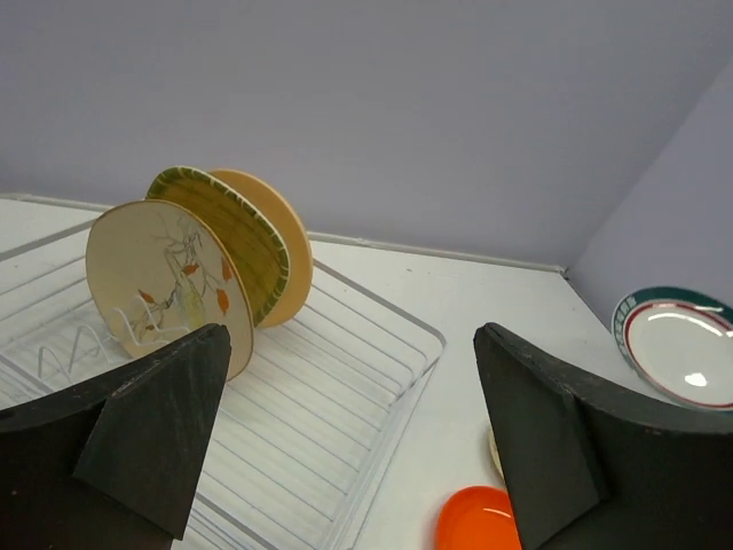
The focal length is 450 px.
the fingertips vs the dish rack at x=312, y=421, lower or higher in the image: Higher.
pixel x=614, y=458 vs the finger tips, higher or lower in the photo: Lower.
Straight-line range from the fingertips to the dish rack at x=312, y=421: 39.2 centimetres.
